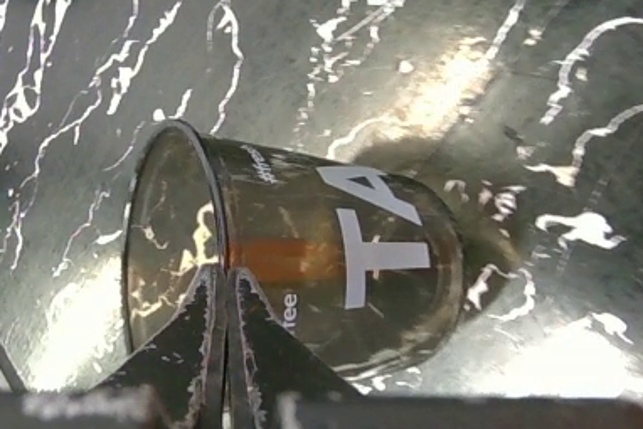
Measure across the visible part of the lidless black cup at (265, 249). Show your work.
True size: about 11.2 cm
Endpoints: (127, 231), (464, 277)
Apparent size = sqrt((464 - 127)^2 + (277 - 231)^2) = 340 px
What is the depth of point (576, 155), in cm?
20.7
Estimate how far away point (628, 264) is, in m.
0.199
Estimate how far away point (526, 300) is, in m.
0.218
